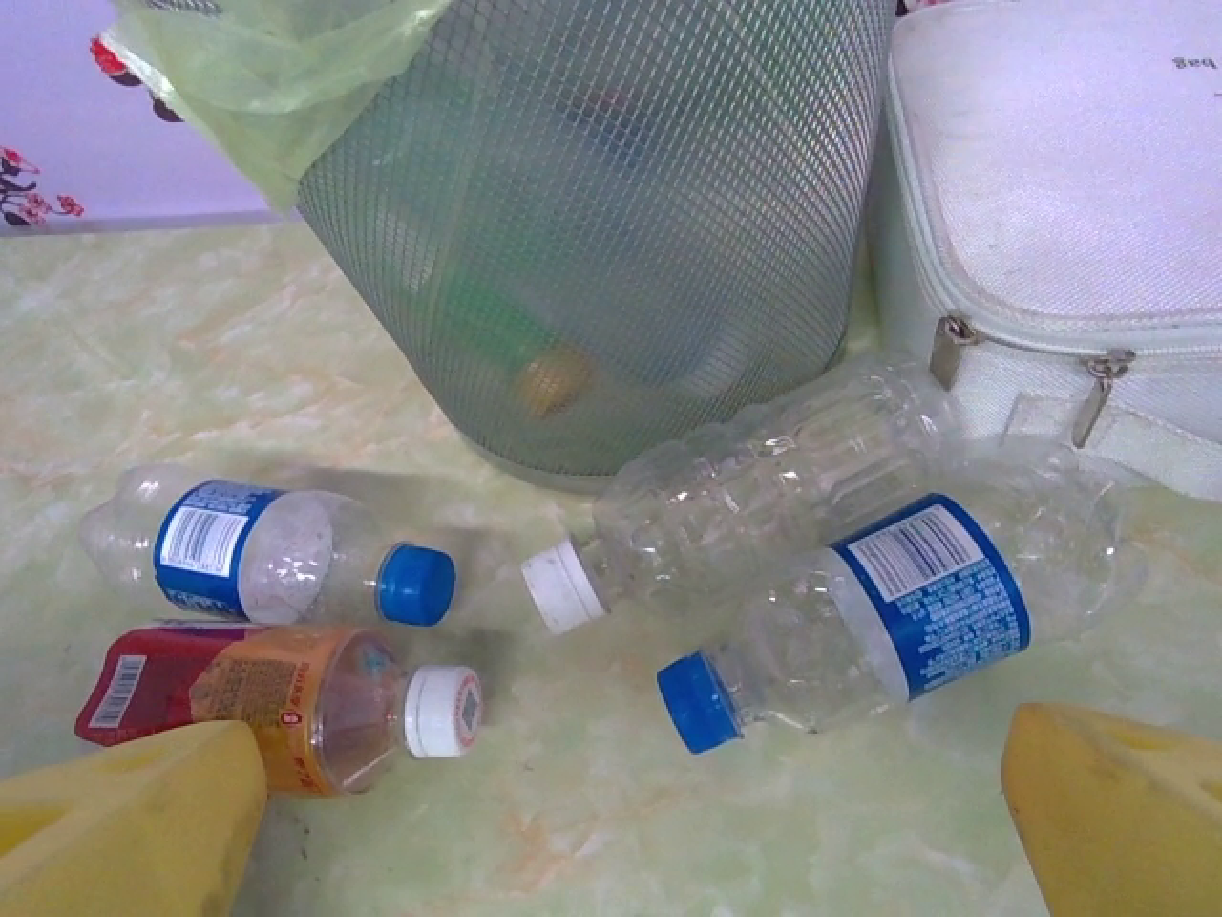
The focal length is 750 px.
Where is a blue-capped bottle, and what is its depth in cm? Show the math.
Pixel: (1007, 558)
Edges: (662, 691), (1118, 511)
Size in pixels = sqrt((1118 - 662)**2 + (691 - 511)**2) = 490 px
Real size ~ 15.6 cm
Depth = focal length * real size / size in pixels = 750 * 15.6 / 490 = 23.9 cm
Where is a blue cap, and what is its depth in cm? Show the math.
Pixel: (694, 692)
Edges: (679, 659), (716, 745)
Size in pixels = sqrt((716 - 679)**2 + (745 - 659)**2) = 94 px
Real size ~ 2.9 cm
Depth = focal length * real size / size in pixels = 750 * 2.9 / 94 = 23.1 cm
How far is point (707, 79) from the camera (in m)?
0.180
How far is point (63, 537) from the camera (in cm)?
38.3
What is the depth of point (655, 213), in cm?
20.7
